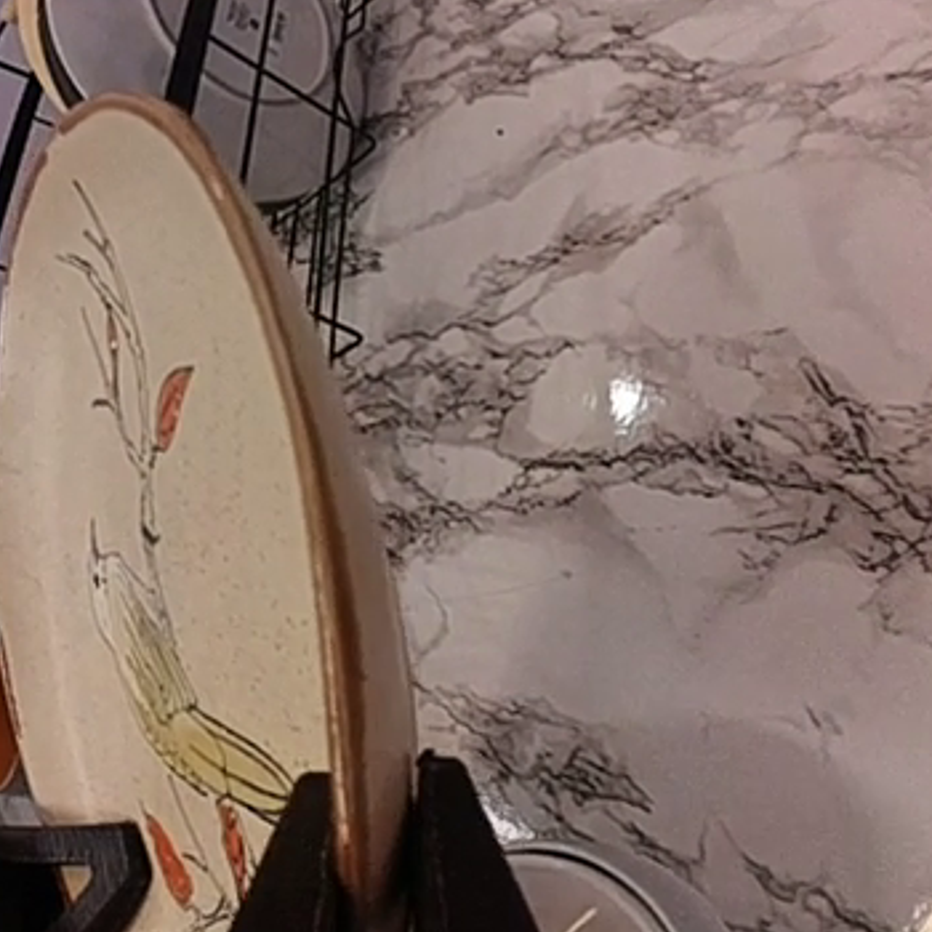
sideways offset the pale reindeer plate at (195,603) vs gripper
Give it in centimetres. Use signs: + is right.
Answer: -2.6
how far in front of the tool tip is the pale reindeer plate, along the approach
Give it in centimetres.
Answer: 3.8
